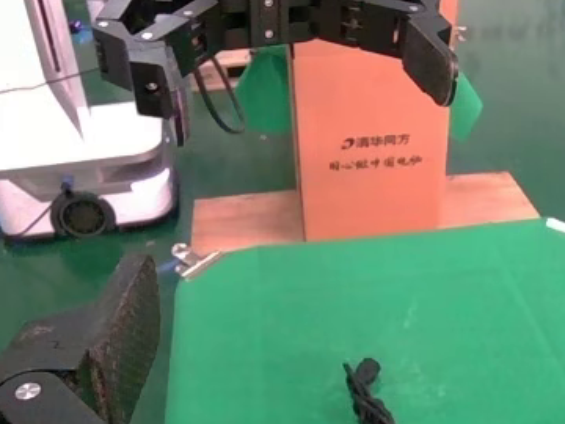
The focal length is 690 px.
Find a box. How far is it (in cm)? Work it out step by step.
Pixel: (372, 126)
Opposite edges: (297, 142), (447, 131)
Apparent size = √((447 − 297)² + (142 − 131)²) = 150 px
Physical size ≈ 38.8 cm
Distance = focal length × physical size ÷ apparent size = 690 × 38.8 ÷ 150 = 178.5 cm
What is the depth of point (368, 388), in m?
0.735
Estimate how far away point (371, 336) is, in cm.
81.5
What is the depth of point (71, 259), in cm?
223.0
